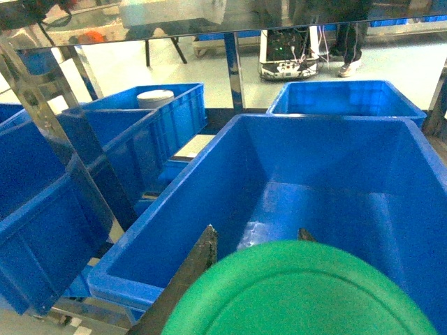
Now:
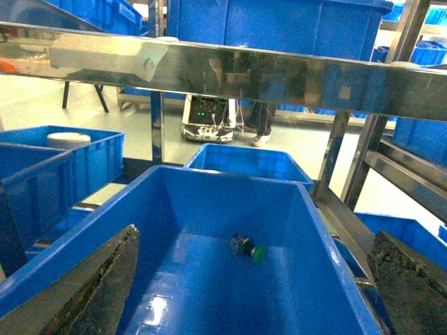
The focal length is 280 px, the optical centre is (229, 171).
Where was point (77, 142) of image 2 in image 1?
[162, 99]
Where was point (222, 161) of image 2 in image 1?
[307, 100]
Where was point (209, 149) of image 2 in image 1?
[291, 88]
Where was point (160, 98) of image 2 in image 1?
[234, 40]
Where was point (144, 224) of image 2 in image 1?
[231, 176]
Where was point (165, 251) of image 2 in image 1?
[255, 201]
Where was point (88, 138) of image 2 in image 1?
[171, 94]
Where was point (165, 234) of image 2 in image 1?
[254, 183]
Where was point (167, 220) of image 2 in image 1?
[255, 169]
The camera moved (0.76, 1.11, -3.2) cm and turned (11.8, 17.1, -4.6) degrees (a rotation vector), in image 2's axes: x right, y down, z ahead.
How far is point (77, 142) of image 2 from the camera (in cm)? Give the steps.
In image 1: (162, 99)
Lens distortion: small
With the camera's turn undone = (162, 99) rotated by (-11.8, -17.1, 4.6) degrees = (72, 144)
Parallax in x = 72 - 77 = -5 px, too small to triangulate
Depth by eye ~ 99.6 cm
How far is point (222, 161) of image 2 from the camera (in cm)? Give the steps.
In image 1: (307, 100)
Lens distortion: small
With the camera's turn undone = (307, 100) rotated by (-11.8, -17.1, 4.6) degrees = (223, 164)
Parallax in y = 164 - 161 = 3 px, too small to triangulate
Depth by eye ~ 108.9 cm
